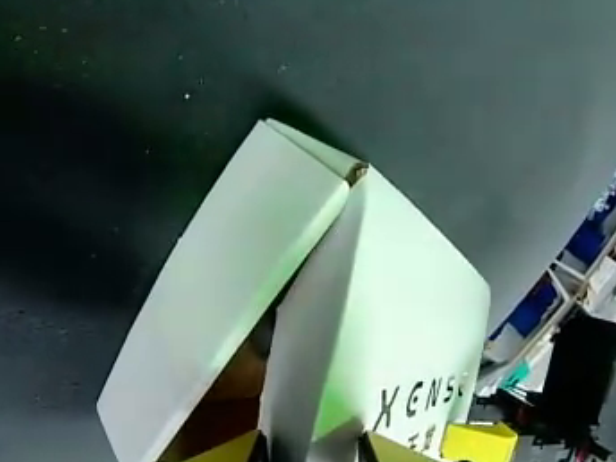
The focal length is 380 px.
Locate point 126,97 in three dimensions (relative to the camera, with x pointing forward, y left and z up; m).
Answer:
(0.085, 0.046, 0.036)

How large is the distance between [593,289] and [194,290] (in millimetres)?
4619

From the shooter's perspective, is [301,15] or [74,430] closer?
[301,15]

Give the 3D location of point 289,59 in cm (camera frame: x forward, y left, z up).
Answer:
(10.6, 0.6, 5.2)

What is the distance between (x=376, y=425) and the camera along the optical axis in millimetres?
110

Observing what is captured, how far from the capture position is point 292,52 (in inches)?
4.15

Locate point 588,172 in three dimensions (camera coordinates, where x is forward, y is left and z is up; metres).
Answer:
(0.405, -0.371, 0.097)

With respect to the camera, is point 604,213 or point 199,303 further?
point 604,213

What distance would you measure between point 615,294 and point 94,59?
513.2cm

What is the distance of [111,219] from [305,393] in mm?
74

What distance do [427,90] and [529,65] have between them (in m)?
0.092

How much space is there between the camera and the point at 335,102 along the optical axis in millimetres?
126

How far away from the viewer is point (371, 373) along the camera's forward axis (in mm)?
105

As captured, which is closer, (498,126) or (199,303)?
(199,303)

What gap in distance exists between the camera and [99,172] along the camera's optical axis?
0.300 feet

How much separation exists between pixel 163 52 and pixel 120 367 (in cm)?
10.9

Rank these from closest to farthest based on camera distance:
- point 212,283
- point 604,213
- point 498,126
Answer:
1. point 212,283
2. point 498,126
3. point 604,213

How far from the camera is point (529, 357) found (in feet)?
11.709

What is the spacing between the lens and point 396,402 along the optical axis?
0.120 meters

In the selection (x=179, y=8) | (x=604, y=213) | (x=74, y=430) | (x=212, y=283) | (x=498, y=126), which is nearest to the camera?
(x=179, y=8)

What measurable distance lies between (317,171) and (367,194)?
0.047 ft

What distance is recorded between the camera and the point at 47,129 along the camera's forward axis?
76 mm

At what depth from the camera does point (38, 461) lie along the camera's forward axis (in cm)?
12.9
